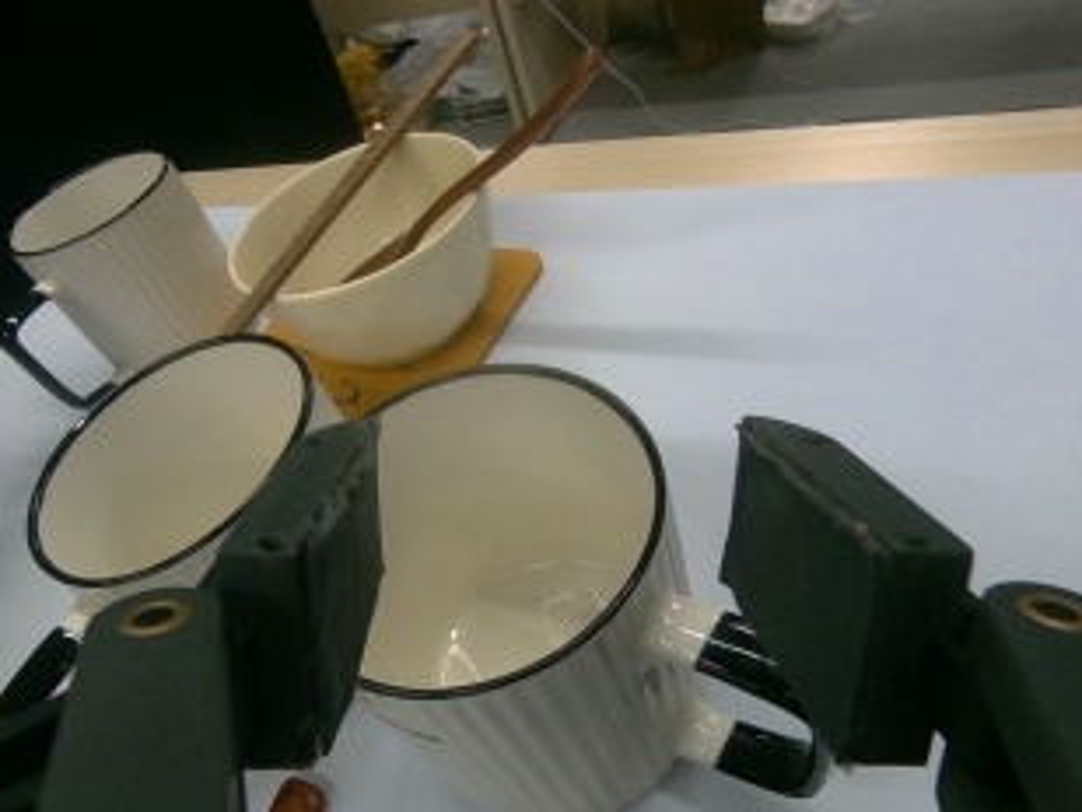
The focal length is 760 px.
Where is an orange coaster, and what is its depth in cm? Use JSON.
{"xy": [358, 386], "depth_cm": 35.4}
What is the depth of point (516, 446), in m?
0.208
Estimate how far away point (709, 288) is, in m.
0.332
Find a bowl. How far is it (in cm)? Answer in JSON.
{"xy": [372, 323], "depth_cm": 30.8}
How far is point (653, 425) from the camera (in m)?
0.291
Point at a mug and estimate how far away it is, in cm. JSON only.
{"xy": [498, 481], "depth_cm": 22.0}
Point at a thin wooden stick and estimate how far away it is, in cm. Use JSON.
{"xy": [456, 50], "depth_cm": 39.2}
